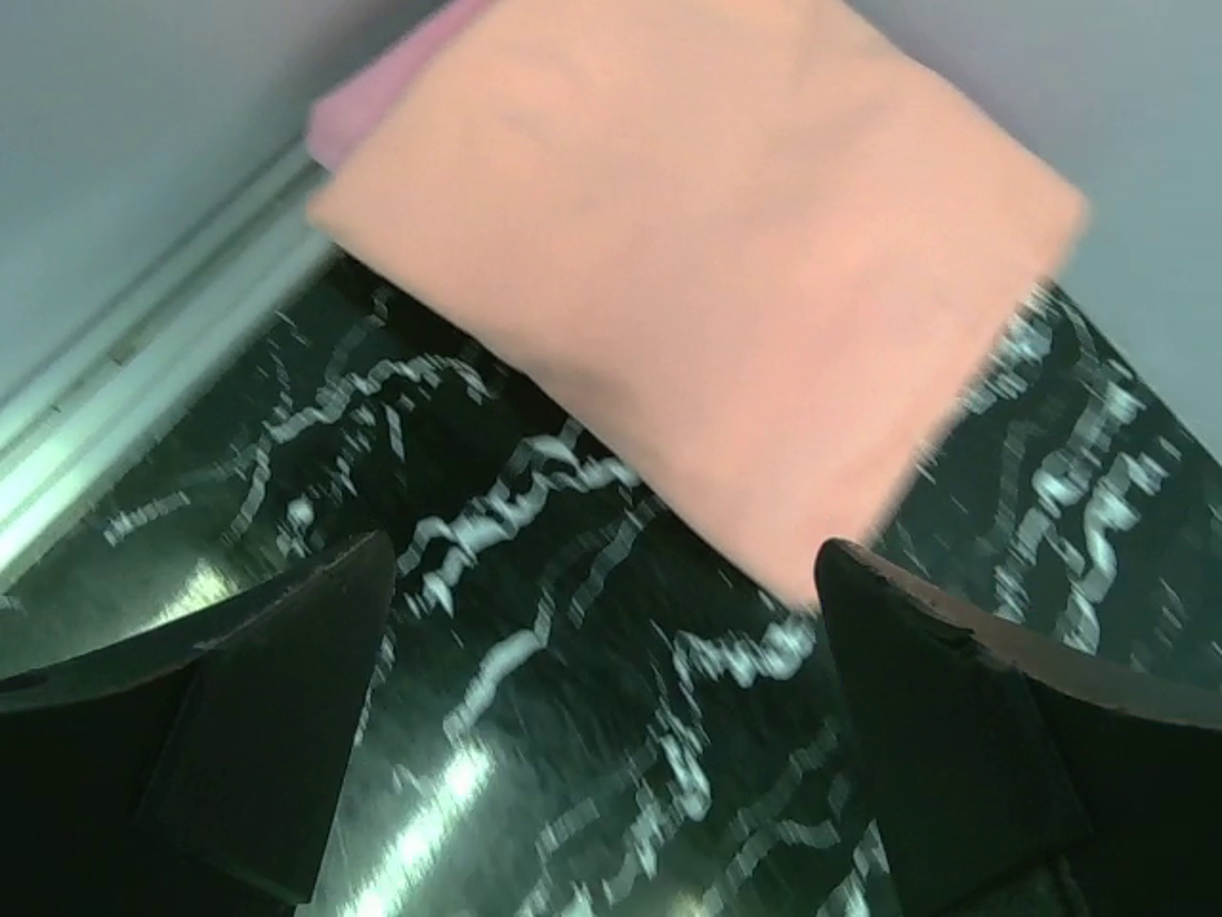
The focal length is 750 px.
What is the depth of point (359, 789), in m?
0.26
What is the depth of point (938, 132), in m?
0.30
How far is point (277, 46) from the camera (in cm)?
24.4
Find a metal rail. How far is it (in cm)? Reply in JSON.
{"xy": [134, 383], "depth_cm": 25.4}
